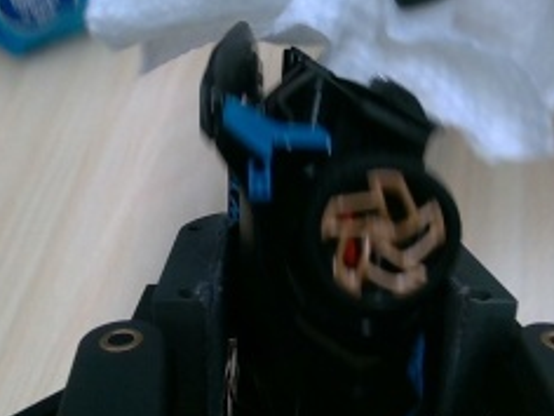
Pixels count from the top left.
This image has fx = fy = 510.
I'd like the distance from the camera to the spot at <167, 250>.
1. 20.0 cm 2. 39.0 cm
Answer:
1. 20.0 cm
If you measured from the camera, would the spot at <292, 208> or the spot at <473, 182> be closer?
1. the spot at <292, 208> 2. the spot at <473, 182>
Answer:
1. the spot at <292, 208>
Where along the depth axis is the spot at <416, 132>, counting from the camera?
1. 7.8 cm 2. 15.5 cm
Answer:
1. 7.8 cm
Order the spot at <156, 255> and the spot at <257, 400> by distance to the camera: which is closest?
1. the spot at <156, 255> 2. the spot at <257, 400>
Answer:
2. the spot at <257, 400>
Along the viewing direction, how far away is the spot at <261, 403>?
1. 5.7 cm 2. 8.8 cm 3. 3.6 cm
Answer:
2. 8.8 cm
